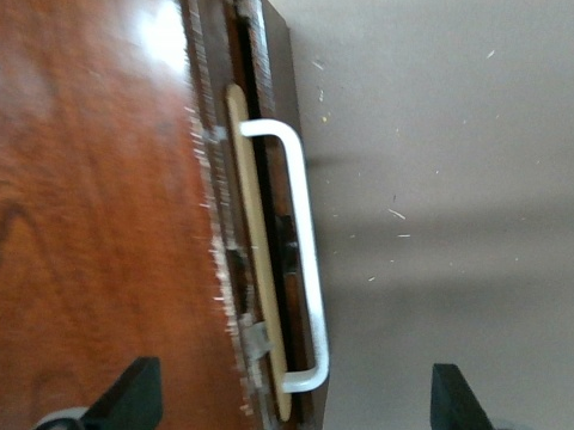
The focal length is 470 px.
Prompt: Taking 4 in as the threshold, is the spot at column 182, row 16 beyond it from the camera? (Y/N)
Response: Y

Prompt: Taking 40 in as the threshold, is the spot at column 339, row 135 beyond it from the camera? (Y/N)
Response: N

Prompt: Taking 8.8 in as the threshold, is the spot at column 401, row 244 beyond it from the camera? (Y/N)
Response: Y

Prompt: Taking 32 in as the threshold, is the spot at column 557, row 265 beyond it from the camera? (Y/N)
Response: N

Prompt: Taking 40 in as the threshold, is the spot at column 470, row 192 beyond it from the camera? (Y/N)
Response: N

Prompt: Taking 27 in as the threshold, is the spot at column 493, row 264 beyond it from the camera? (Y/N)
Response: N

